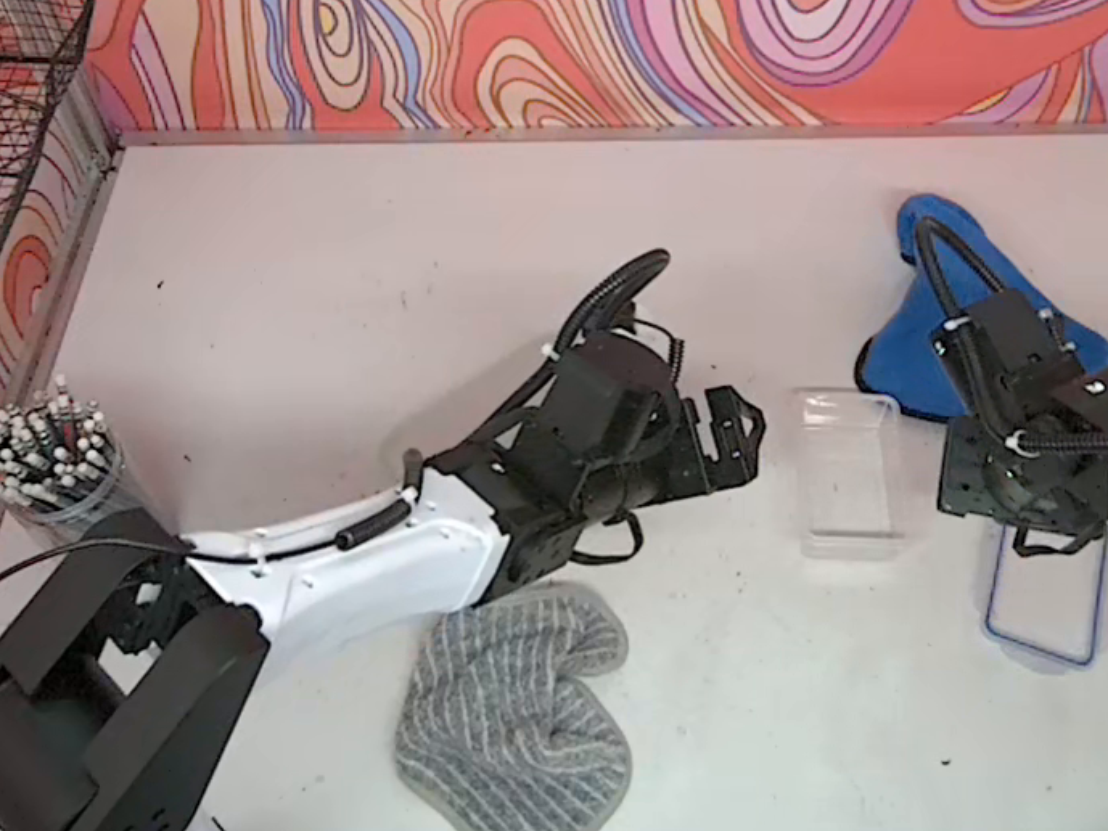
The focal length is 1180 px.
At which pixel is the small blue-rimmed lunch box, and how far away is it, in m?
(1039, 648), 0.882 m
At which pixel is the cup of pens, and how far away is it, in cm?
(68, 462), 78.1 cm
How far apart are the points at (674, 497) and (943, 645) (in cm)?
27.6
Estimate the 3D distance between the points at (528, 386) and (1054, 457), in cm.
29.7
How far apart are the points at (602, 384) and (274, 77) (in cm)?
68.2
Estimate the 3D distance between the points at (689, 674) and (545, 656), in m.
0.109
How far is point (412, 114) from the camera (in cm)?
124.9
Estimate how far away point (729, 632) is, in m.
0.895
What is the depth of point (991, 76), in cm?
121.2
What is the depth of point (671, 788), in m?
0.825
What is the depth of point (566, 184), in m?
1.250
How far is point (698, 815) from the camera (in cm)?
81.9
